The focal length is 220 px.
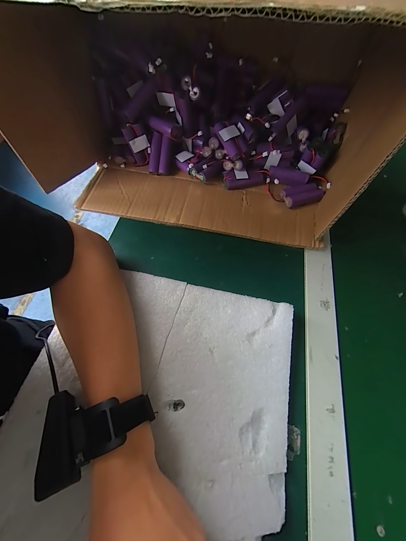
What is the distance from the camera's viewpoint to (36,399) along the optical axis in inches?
8.82

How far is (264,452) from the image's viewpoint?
0.21 metres

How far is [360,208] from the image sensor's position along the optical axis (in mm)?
525

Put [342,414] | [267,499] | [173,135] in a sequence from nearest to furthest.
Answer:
[267,499] < [342,414] < [173,135]

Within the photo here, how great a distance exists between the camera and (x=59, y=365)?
24.1 cm

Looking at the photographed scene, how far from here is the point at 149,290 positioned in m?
0.28

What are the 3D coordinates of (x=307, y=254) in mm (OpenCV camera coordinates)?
(159, -24, 330)

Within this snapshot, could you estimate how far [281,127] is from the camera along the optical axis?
358 millimetres

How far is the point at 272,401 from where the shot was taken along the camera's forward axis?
233mm

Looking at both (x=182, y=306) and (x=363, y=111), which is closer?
(x=182, y=306)

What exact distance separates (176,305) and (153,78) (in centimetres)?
34.4

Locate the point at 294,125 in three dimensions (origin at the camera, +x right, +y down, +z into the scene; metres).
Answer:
(0.152, -0.238, 0.357)

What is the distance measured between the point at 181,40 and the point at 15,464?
1.815 ft

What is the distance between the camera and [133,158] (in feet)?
1.28

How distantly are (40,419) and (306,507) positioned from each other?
0.27m

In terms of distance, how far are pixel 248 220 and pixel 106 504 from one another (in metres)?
0.35

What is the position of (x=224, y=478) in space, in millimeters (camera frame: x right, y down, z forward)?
(20, 196, 204)

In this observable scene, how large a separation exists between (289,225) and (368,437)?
1.573ft

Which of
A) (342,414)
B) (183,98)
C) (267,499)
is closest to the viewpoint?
(267,499)

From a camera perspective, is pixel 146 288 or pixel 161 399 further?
pixel 146 288

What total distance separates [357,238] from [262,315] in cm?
43.1

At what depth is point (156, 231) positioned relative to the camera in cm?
34.1

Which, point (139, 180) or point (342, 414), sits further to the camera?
point (139, 180)
